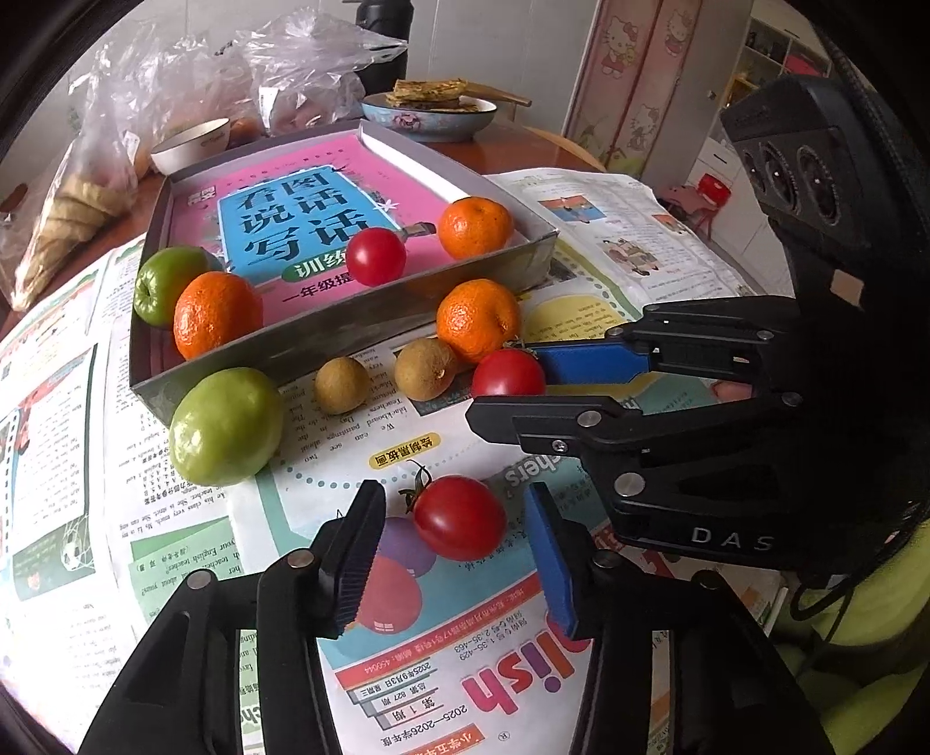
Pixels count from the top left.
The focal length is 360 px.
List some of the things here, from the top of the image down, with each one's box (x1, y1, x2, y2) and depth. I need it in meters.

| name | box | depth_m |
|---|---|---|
| blue ceramic bowl | [362, 94, 497, 142] | 0.333 |
| pink cardboard box | [130, 121, 556, 425] | 0.218 |
| newspaper | [490, 168, 754, 311] | 0.298 |
| red plastic chair | [659, 174, 731, 239] | 1.969 |
| green tomato | [133, 246, 222, 328] | 0.115 |
| green tomato | [169, 368, 284, 486] | 0.101 |

